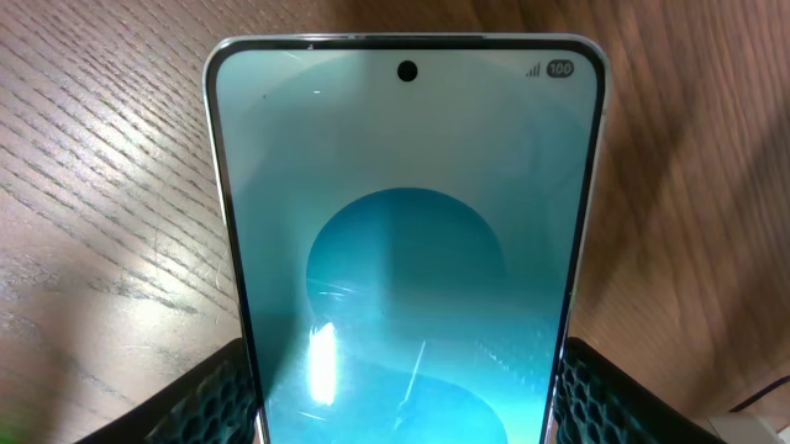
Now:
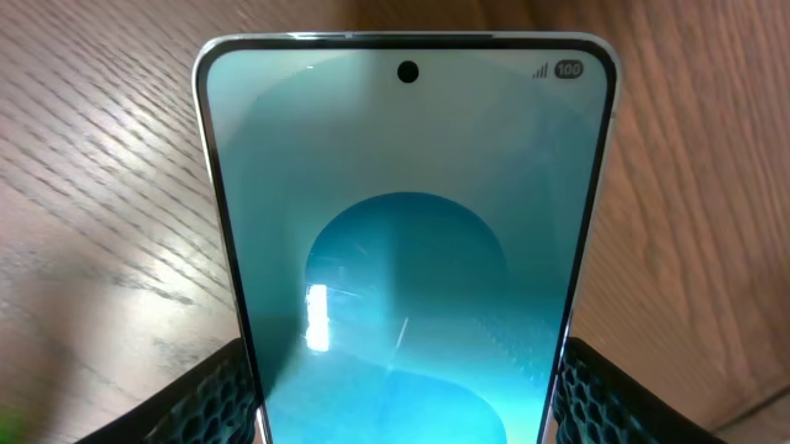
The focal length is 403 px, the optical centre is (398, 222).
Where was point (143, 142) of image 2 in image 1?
[150, 156]
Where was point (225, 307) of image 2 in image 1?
[229, 315]
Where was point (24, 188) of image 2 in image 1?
[30, 201]
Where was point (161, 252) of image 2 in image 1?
[166, 262]
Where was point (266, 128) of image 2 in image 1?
moved
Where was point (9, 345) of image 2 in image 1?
[13, 356]
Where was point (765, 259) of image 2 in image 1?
[753, 262]
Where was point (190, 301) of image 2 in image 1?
[194, 310]
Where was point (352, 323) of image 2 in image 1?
moved
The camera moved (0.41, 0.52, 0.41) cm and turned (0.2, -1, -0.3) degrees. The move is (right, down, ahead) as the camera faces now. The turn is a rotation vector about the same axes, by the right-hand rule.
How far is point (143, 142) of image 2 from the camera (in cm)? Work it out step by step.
Same point in image 1: (150, 156)
Lens distortion: small
With the camera's turn undone = (150, 156) rotated by (-0.2, 1, 0.3) degrees = (160, 157)
Shift in x = 160 - 143 = 17 px
Pixels from centre = 160 - 398 = -238 px
Depth = (focal length · move right - pixels from centre · move ahead) / shift = (403 · 0.41 - (-238) · 0.41) / 17 = (165.23 - (-97.58)) / 17 = 262.81 / 17 = 15.5 cm
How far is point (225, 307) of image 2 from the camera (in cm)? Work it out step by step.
Same point in image 1: (229, 315)
Lens distortion: small
With the camera's turn undone = (229, 315) rotated by (-0.2, 1, 0.3) degrees = (237, 315)
Shift in x = 237 - 225 = 12 px
Pixels from centre = 237 - 398 = -161 px
Depth = (focal length · move right - pixels from centre · move ahead) / shift = (403 · 0.41 - (-161) · 0.41) / 12 = (165.23 - (-66.01)) / 12 = 231.24 / 12 = 19.3 cm
